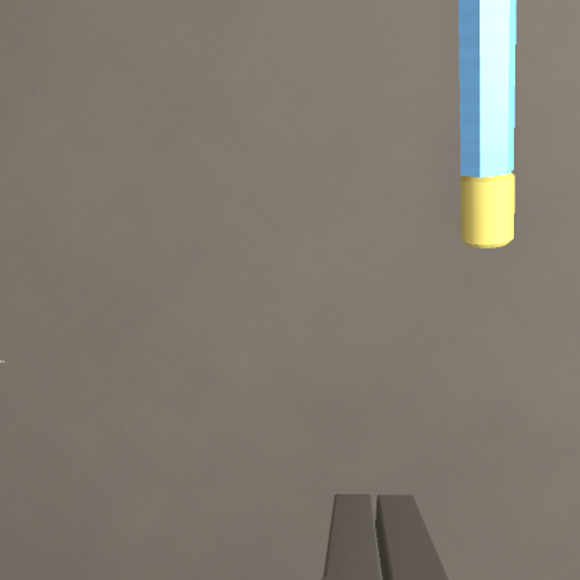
What is the Euclidean distance from the gripper fingertips to the point at (x=17, y=116), in meters? Leave out the unit.
Answer: 0.108
Is it an upward or downward move in the gripper's image to point at the point at (x=498, y=205)?
Answer: up
The point at (x=498, y=205) sideways from the fingers: how far, in meters? Leave out the unit. Count right as positive.
Answer: 0.029
What's the distance between the gripper's fingertips and the point at (x=340, y=490), in meters? Leave out the unit.
Answer: 0.074
How far in front of the tool tip does the point at (x=498, y=205) sit along the tool axis, ignoring sideways offset, in meters? Leave out the unit.
Answer: 0.054
